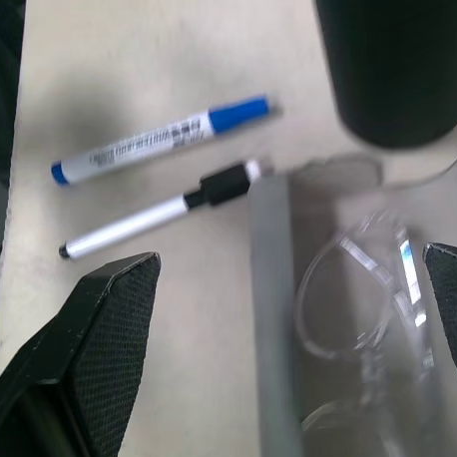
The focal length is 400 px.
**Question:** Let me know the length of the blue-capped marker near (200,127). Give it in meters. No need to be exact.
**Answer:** 0.13 meters.

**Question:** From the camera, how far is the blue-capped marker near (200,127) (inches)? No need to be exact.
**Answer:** 8 inches.

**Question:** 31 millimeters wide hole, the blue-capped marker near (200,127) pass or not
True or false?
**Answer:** True.

